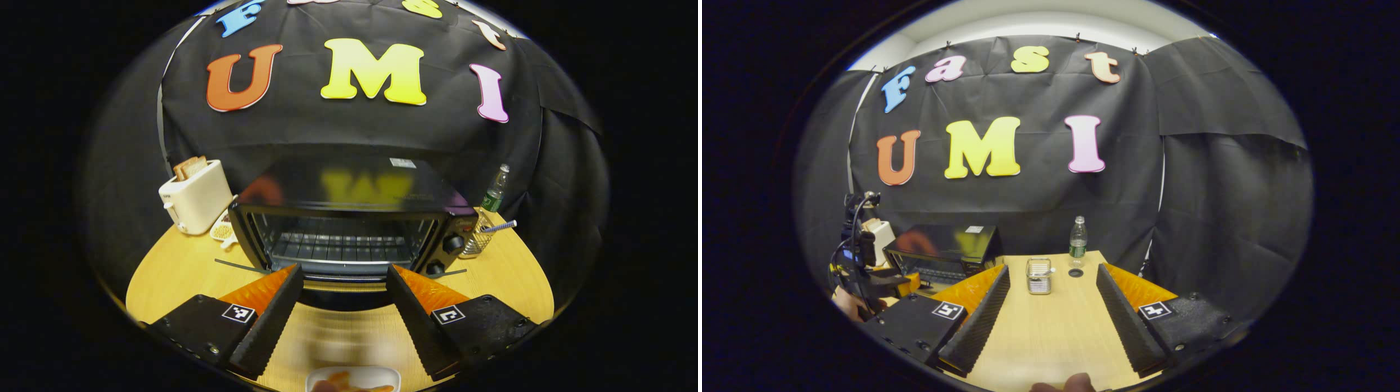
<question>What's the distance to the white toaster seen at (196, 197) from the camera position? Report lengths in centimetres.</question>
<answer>31.9 cm</answer>
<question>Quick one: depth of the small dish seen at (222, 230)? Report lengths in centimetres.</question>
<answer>36.1 cm</answer>
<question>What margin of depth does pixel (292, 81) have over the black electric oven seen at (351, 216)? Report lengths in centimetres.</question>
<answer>24.1 cm</answer>
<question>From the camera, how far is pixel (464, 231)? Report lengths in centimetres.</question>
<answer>19.3 cm</answer>
